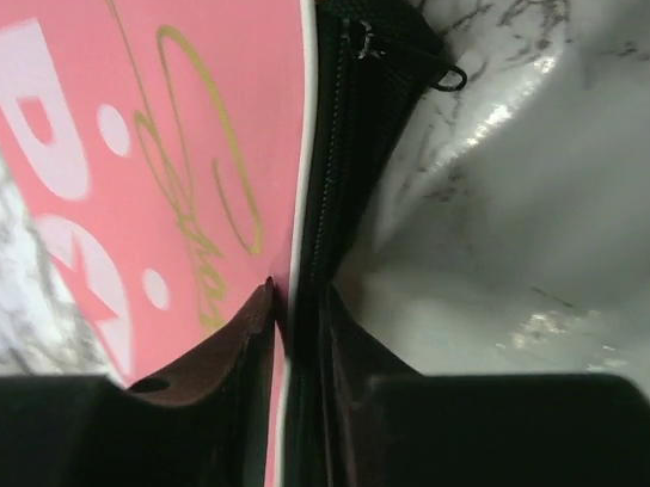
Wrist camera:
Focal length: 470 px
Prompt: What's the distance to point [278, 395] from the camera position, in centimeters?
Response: around 15.1 cm

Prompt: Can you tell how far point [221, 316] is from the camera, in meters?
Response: around 0.196 m

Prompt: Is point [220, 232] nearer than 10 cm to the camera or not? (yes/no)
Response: no

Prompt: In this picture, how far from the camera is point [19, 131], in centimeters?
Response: around 23.6 cm

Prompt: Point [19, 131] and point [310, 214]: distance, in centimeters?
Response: around 19.4 cm

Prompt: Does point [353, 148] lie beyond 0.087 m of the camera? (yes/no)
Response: yes

